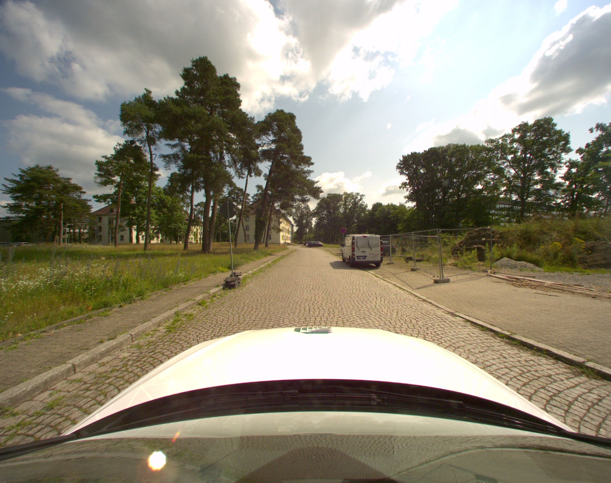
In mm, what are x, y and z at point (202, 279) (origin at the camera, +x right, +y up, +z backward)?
(-3968, -1441, -8441)

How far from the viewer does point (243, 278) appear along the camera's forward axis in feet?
30.8

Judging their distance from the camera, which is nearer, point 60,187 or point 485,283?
point 485,283

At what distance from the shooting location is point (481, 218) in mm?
52856

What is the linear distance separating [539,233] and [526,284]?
1003cm

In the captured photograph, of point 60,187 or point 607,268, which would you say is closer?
point 607,268

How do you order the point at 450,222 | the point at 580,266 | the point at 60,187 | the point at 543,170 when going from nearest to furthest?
the point at 580,266 < the point at 60,187 < the point at 543,170 < the point at 450,222

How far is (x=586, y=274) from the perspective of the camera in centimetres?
919

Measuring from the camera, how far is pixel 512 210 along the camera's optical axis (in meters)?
50.8

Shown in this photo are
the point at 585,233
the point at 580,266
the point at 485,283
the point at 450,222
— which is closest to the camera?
the point at 485,283

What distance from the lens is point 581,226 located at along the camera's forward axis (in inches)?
547

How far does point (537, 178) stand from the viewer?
51135 mm

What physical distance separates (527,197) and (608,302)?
5722 centimetres

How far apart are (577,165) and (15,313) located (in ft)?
245

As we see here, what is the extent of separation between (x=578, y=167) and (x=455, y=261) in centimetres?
5030

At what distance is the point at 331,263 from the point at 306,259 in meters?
4.17

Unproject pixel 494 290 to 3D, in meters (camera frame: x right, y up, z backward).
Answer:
(5.30, -1.43, -6.54)

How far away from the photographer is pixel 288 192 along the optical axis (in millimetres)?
25283

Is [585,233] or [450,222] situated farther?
[450,222]

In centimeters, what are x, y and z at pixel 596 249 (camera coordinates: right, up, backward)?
(1516, -49, -1209)

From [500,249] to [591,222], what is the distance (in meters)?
6.23

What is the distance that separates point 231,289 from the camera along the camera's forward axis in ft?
24.5

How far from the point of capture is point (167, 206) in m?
57.5
